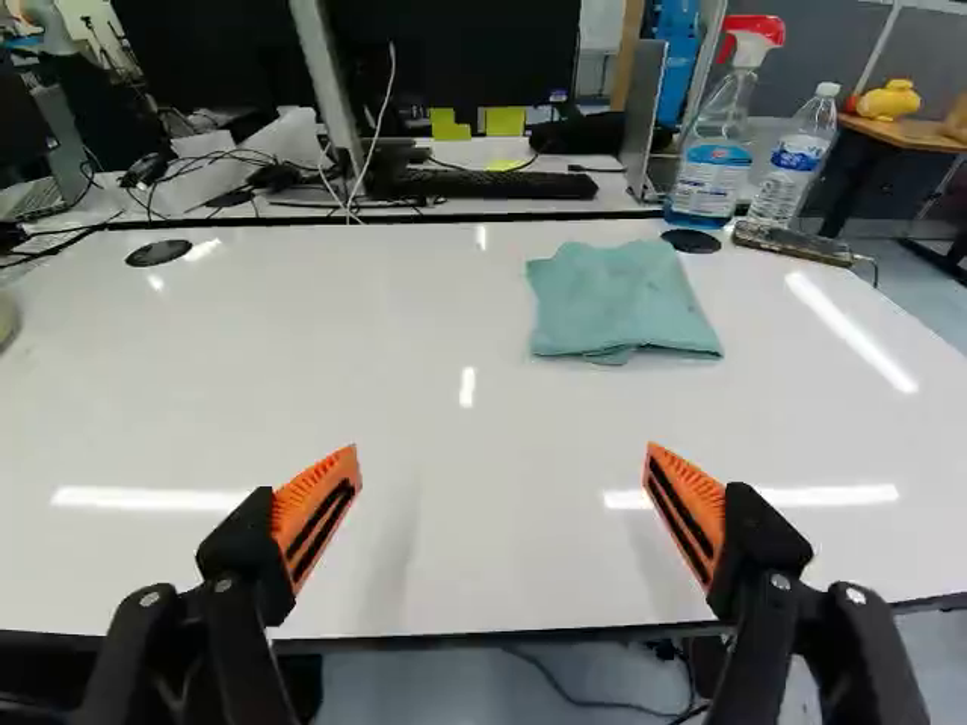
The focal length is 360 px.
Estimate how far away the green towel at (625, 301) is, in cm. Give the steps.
Real size ≈ 18.5 cm
Edge pixels: (535, 305), (695, 298)
Apparent size = √((695 - 535)² + (305 - 298)²) = 160 px
Depth = focal length × real size / apparent size = 360 × 18.5 / 160 = 41.6 cm
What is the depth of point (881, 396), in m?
0.327
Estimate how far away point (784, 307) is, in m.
0.434
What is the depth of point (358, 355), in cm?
37.0
